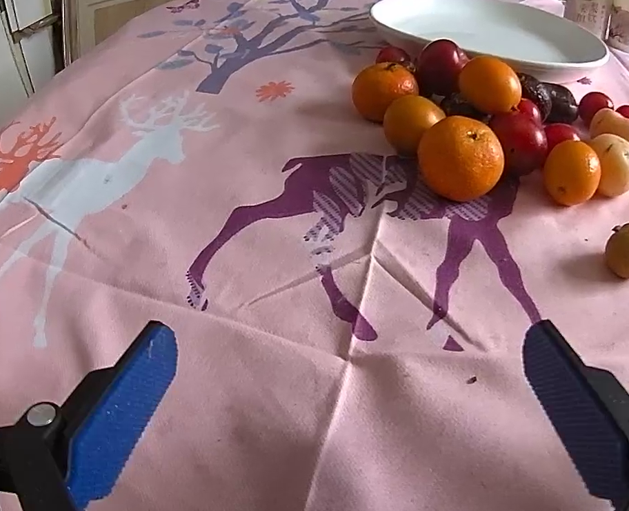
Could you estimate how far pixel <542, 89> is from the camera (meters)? 0.248 m
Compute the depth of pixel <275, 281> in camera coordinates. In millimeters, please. 193 mm
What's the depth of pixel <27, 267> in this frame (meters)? 0.202 m
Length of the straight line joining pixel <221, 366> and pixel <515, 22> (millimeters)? 510 mm
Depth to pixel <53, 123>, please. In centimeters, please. 31.7 cm
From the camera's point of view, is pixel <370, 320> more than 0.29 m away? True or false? false
